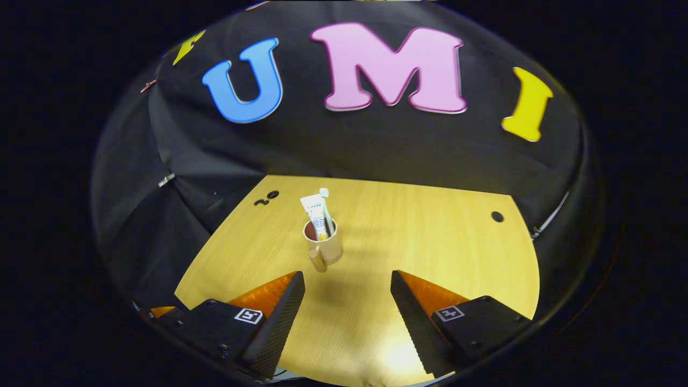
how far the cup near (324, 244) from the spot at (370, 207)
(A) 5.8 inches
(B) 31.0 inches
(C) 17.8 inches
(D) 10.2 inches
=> (D) 10.2 inches
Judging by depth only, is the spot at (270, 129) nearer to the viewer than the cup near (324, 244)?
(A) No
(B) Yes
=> (A) No
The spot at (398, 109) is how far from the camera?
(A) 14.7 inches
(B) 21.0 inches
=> (A) 14.7 inches
